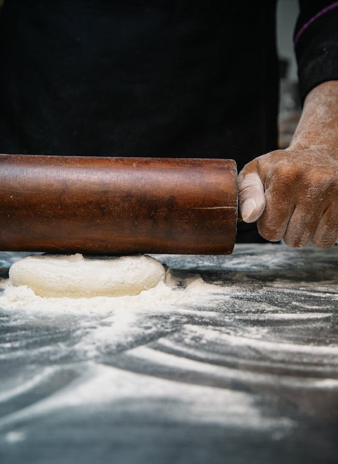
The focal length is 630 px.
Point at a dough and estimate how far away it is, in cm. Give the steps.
Location: (86, 275)
Opposite edges: (9, 275), (164, 275)
Size in the image = 164 - 9 = 155 px
Physical size ≈ 14.5 cm
Distance = focal length · physical size / size in the image = 630 · 14.5 / 155 = 58.9 cm
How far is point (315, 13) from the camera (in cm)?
77.7
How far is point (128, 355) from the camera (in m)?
0.47
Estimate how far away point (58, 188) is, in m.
0.59
